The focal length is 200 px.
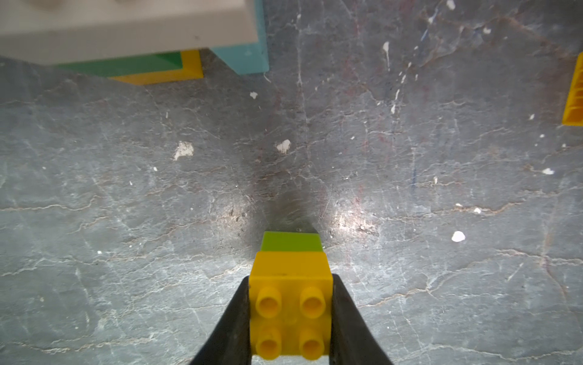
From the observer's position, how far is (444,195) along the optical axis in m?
0.113

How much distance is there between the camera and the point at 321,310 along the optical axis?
7.4 cm

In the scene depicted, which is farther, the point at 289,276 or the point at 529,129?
the point at 529,129

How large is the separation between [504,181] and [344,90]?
100 mm

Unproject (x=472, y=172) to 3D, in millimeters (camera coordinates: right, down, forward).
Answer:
(98, -1, 110)

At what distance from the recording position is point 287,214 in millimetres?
114

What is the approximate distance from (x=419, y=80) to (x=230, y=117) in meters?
0.094

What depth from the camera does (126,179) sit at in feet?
0.357

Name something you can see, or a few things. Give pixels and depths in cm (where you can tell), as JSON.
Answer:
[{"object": "lime-green plastic brick", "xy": [291, 241]}, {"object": "yellow four-stud plastic brick", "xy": [290, 316], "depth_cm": 7.7}]

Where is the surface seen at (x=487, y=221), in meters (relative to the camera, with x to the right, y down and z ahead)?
(0.112, 0.025, 0.116)

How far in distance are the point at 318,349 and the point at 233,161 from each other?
84 millimetres

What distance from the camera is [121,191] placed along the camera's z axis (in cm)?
11.0

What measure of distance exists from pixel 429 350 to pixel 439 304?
36mm

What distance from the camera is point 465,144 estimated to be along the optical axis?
0.106 m

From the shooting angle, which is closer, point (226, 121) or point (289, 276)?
point (289, 276)

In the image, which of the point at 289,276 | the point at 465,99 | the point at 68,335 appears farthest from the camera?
the point at 68,335

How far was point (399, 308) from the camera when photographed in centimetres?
12.9

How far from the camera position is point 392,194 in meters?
0.112
